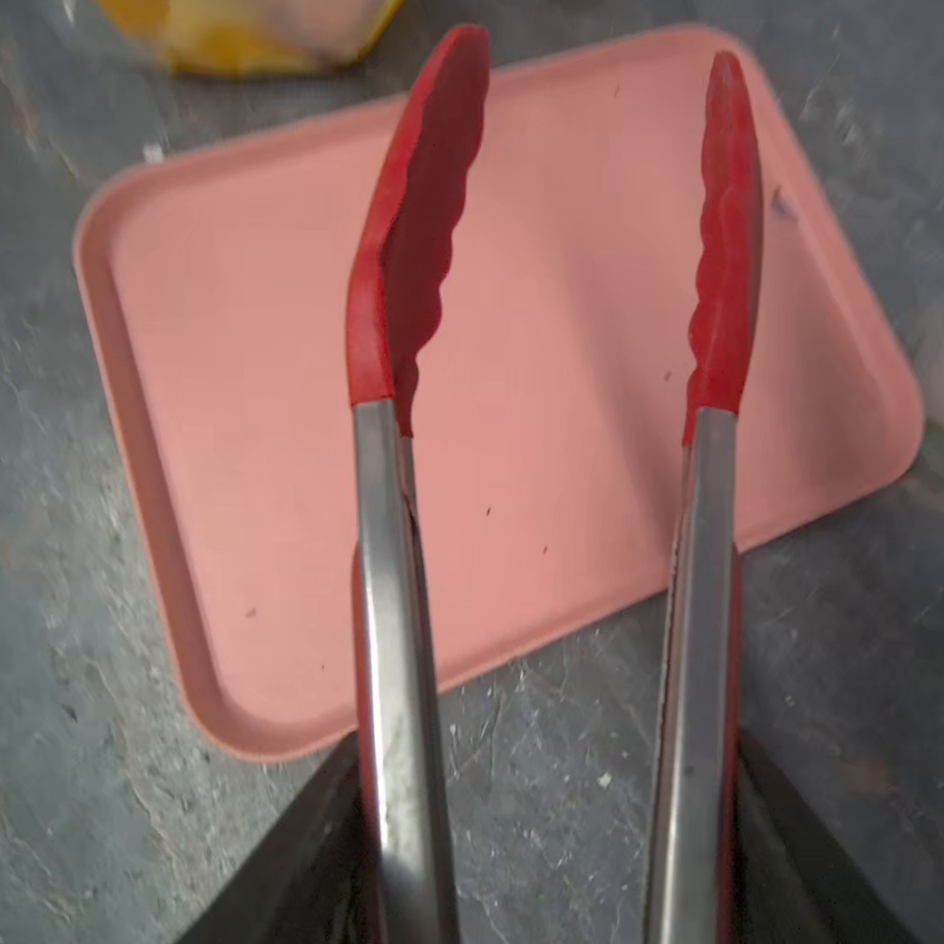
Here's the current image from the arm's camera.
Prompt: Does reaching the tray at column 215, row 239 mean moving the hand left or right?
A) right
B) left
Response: B

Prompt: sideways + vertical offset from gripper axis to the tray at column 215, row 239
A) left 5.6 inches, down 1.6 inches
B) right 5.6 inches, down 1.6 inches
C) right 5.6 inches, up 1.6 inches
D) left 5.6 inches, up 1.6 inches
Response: D

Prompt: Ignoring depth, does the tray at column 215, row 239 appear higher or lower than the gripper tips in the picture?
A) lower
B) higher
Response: B

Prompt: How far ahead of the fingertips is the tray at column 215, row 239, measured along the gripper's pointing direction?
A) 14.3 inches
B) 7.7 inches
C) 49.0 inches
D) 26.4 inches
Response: B

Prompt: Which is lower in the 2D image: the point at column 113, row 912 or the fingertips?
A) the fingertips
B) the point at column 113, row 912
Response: B

